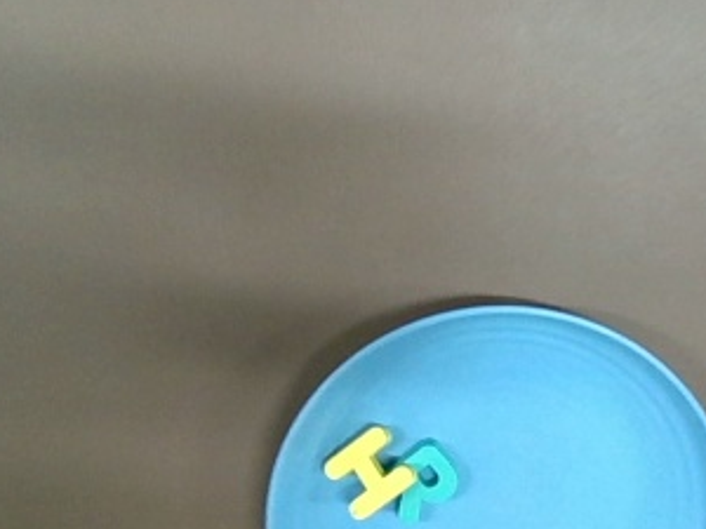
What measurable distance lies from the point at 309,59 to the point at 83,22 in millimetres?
89

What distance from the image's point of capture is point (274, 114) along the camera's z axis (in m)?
0.377

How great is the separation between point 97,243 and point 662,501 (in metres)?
0.265

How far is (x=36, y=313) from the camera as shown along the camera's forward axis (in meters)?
0.408

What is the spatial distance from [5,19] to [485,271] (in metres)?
0.214

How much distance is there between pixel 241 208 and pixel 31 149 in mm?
86

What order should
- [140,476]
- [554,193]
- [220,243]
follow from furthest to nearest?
1. [140,476]
2. [220,243]
3. [554,193]

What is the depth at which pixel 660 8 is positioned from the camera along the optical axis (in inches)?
13.65

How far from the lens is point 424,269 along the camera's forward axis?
381 mm

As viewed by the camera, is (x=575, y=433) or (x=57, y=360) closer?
(x=575, y=433)

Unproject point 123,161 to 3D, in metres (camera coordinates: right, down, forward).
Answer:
(-0.091, -0.042, 0.389)

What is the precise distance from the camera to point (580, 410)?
38.2 cm

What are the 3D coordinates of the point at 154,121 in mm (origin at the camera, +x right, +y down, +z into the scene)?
(-78, -57, 384)

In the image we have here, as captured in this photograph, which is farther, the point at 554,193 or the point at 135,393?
the point at 135,393

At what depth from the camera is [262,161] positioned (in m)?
0.381

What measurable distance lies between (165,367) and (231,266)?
5.4 centimetres

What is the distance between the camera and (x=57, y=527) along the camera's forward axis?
0.427m

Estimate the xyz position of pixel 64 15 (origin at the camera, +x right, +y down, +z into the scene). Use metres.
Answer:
(-0.110, -0.097, 0.380)

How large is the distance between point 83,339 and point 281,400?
8.7 centimetres

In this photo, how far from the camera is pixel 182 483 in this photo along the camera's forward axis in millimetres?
415

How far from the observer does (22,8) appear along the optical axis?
382 millimetres

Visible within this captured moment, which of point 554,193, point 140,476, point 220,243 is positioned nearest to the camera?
point 554,193
